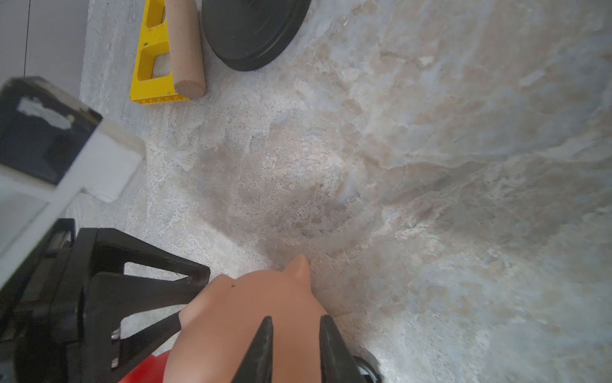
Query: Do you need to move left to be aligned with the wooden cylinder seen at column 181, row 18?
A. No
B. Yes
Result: B.
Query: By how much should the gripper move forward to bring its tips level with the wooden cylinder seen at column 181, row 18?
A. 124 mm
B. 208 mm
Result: B.
